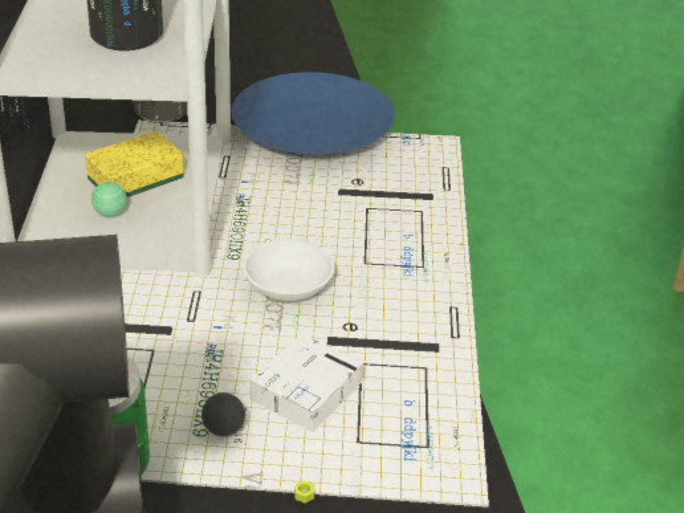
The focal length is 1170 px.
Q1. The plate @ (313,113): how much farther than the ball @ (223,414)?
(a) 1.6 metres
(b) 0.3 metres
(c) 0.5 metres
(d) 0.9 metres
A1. c

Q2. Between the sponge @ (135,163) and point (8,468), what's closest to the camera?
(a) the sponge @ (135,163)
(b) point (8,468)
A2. b

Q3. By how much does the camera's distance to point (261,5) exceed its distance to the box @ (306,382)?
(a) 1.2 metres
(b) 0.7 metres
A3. b

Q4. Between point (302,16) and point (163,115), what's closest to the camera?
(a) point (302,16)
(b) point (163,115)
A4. b

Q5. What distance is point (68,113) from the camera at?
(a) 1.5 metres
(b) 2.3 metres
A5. a

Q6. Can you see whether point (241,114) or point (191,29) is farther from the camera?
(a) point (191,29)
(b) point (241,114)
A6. b

